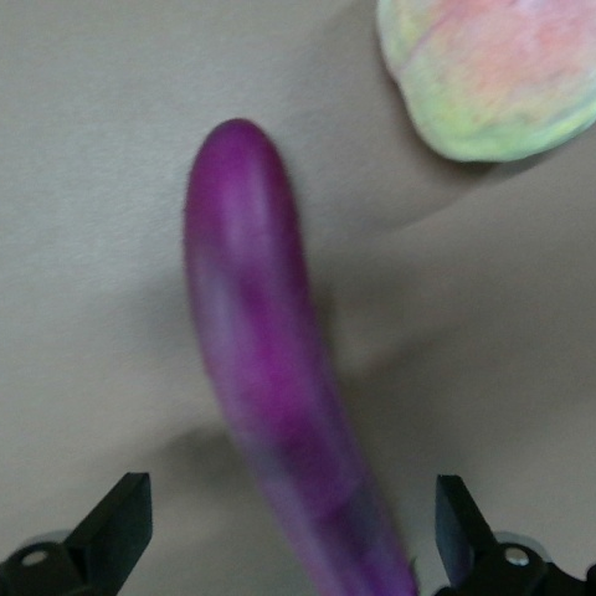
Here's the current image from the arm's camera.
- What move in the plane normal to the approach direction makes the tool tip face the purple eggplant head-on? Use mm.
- Left: 8 mm and up: 47 mm
